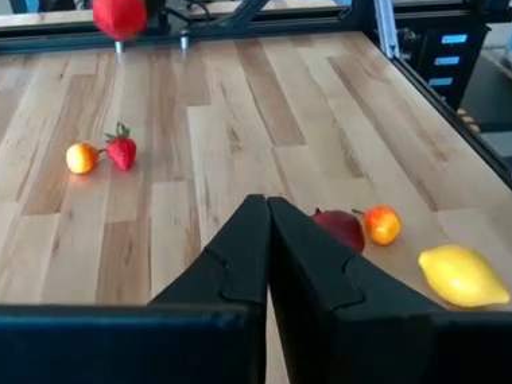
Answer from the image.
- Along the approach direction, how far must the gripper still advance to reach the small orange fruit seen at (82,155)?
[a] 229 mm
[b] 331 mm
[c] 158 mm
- [b] 331 mm
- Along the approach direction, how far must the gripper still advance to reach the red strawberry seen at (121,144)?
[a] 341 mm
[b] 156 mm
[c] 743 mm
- [a] 341 mm
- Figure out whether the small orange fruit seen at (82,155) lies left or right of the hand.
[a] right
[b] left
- [b] left
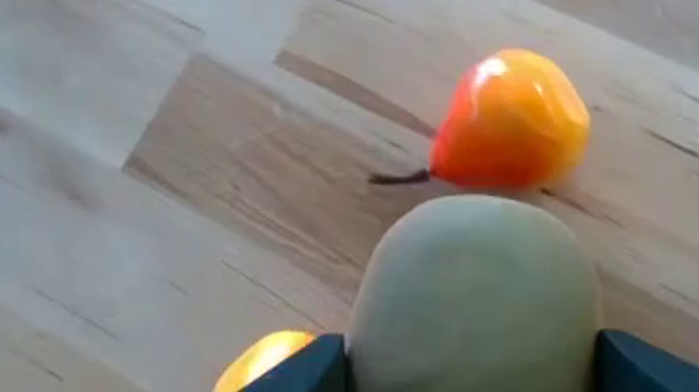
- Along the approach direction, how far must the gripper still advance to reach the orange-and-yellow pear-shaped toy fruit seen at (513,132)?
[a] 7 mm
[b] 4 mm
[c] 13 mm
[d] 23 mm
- [d] 23 mm
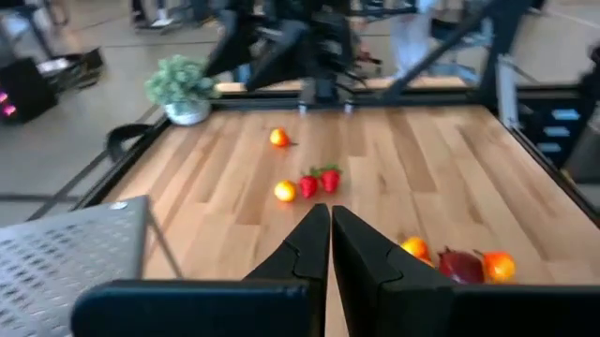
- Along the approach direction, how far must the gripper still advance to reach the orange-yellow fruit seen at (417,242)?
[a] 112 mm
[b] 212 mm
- [b] 212 mm
